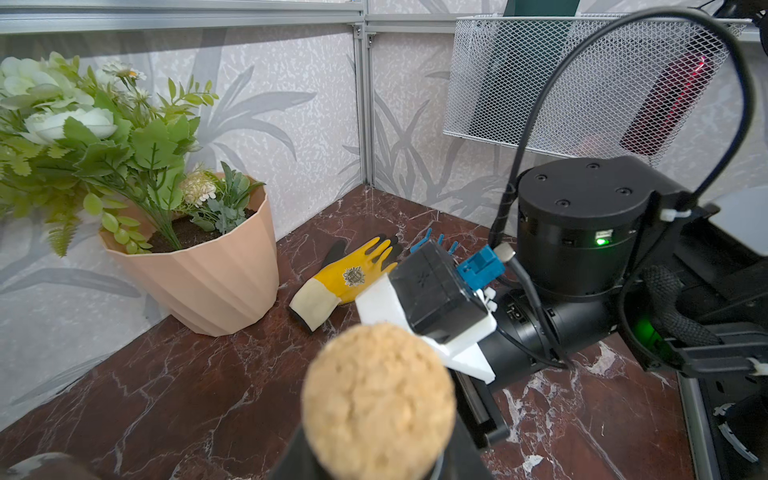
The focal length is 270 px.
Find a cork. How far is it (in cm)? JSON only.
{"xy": [377, 399], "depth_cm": 6.3}
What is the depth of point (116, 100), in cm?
28.1
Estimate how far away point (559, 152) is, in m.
0.463
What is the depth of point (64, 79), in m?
0.241
